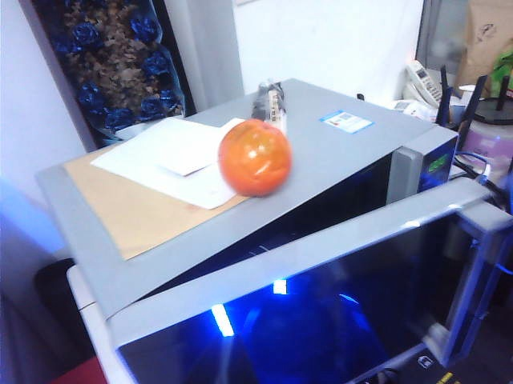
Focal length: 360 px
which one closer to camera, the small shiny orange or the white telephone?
small shiny orange

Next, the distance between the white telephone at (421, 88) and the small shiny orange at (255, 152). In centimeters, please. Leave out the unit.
87.2

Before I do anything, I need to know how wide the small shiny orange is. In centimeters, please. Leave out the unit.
7.3

